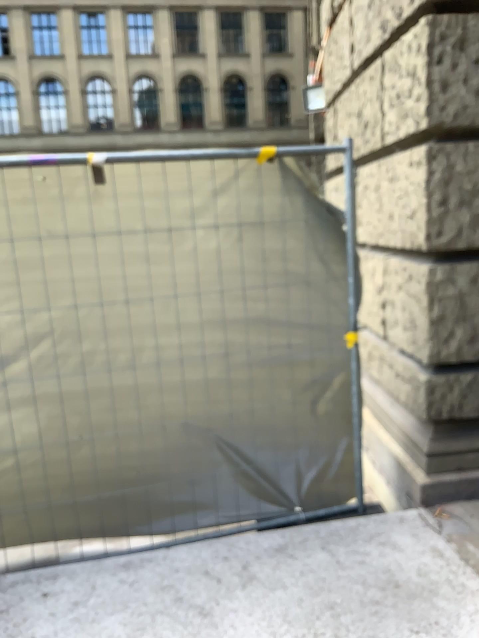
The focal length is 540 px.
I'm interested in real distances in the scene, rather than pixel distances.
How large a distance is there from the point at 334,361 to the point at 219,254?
794 mm

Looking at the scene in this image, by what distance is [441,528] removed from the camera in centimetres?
233

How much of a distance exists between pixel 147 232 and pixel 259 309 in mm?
672

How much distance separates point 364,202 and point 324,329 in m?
0.86

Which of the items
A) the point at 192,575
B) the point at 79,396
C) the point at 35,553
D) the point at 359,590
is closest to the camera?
the point at 359,590

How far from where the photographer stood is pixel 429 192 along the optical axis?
232 centimetres

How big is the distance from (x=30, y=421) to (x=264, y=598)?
4.82ft

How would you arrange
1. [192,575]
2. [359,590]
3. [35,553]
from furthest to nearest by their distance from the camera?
1. [35,553]
2. [192,575]
3. [359,590]

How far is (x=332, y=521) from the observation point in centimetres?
248

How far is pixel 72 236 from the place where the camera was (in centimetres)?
247

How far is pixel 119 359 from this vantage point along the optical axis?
109 inches

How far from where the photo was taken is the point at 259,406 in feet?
9.50

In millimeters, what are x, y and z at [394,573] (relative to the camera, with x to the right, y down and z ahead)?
(586, 978, 2066)

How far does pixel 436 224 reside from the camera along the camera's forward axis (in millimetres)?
2342

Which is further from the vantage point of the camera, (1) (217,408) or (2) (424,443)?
(1) (217,408)

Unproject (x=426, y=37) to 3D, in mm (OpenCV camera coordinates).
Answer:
(775, -1166, 2256)

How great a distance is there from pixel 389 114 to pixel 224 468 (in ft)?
6.39

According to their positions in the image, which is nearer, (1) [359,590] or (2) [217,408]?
(1) [359,590]

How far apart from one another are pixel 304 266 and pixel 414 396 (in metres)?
0.82

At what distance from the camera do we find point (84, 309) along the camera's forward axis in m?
2.64

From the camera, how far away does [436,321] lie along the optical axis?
7.89 feet

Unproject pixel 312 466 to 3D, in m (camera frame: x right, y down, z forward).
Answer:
(0.38, 0.79, 2.85)

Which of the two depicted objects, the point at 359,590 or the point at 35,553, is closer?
the point at 359,590
